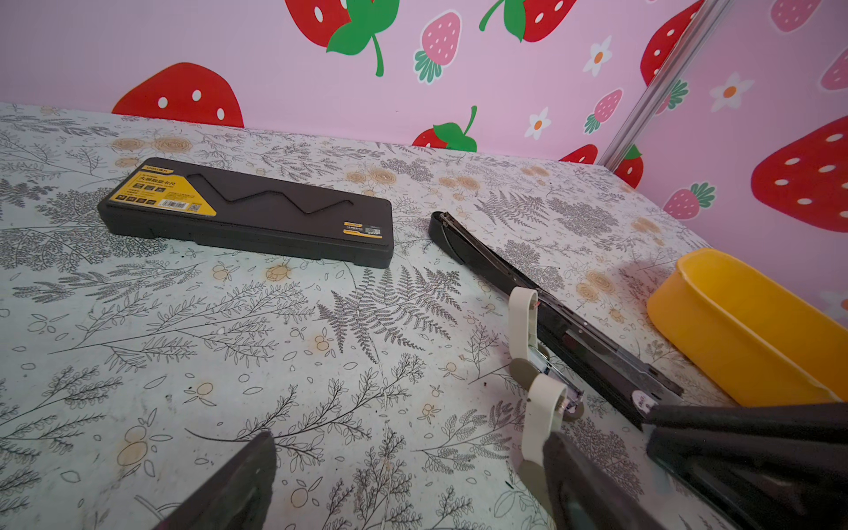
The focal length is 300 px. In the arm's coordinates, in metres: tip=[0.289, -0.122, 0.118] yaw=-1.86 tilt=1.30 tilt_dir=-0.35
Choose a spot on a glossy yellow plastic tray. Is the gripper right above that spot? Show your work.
Glossy yellow plastic tray: at (761, 341)
Where the gripper would land: (369, 525)
Gap right in the image ≈ 0.336 m
Gap up in the image ≈ 0.121 m
Image right, in the arm's axes = (cos(yaw), sin(yaw)) = (cos(-1.86), sin(-1.86)) = (-0.285, -0.958)
Image up, in the arm's axes = (-sin(yaw), cos(yaw)) = (0.958, -0.285)
Move = gap right × image right + gap up × image up = 0.336 × (-0.285, -0.958) + 0.121 × (0.958, -0.285) = (0.020, -0.356) m
Goal = tip + move = (0.289, -0.122) + (0.020, -0.356) = (0.309, -0.478) m
Distance to move = √(0.020² + (-0.356)²) = 0.357 m
Lined up (within 0.02 m)? 0.357 ≥ 0.02, so no
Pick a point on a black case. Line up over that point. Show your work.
Black case: at (275, 216)
Where the gripper would land: (369, 525)
Gap right in the image ≈ -0.112 m
Gap up in the image ≈ 0.213 m
Image right, in the arm's axes = (cos(yaw), sin(yaw)) = (cos(-1.86), sin(-1.86)) = (-0.285, -0.958)
Image up, in the arm's axes = (-sin(yaw), cos(yaw)) = (0.958, -0.285)
Move = gap right × image right + gap up × image up = -0.112 × (-0.285, -0.958) + 0.213 × (0.958, -0.285) = (0.236, 0.047) m
Goal = tip + move = (0.289, -0.122) + (0.236, 0.047) = (0.525, -0.075) m
Distance to move = √(0.236² + 0.047²) = 0.241 m
Lined up already (within 0.02 m)? 0.241 ≥ 0.02, so no
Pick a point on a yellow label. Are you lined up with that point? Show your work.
Yellow label: at (151, 190)
Where the gripper would land: (369, 525)
Gap right in the image ≈ -0.218 m
Gap up in the image ≈ 0.214 m
Image right, in the arm's axes = (cos(yaw), sin(yaw)) = (cos(-1.86), sin(-1.86)) = (-0.285, -0.958)
Image up, in the arm's axes = (-sin(yaw), cos(yaw)) = (0.958, -0.285)
Move = gap right × image right + gap up × image up = -0.218 × (-0.285, -0.958) + 0.214 × (0.958, -0.285) = (0.267, 0.148) m
Goal = tip + move = (0.289, -0.122) + (0.267, 0.148) = (0.556, 0.026) m
Distance to move = √(0.267² + 0.148²) = 0.305 m
Lined up (within 0.02 m)? 0.305 ≥ 0.02, so no
